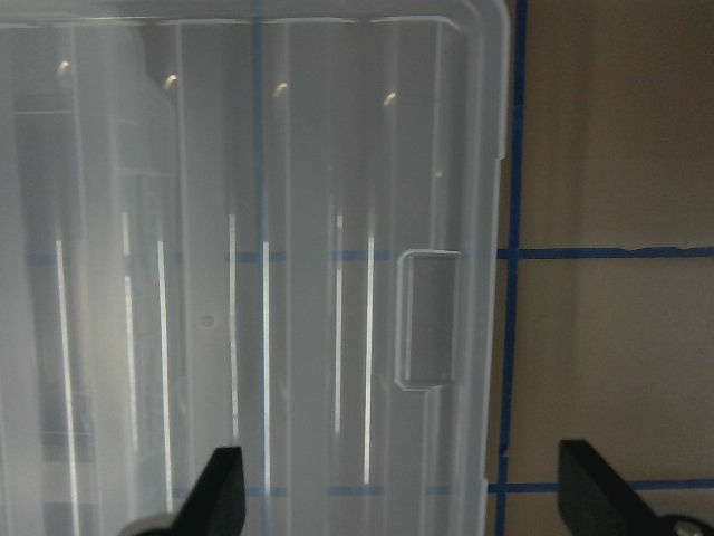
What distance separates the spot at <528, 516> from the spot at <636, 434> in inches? 5.3
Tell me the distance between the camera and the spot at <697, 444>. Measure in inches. 20.3
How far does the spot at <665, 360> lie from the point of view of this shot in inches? 19.8
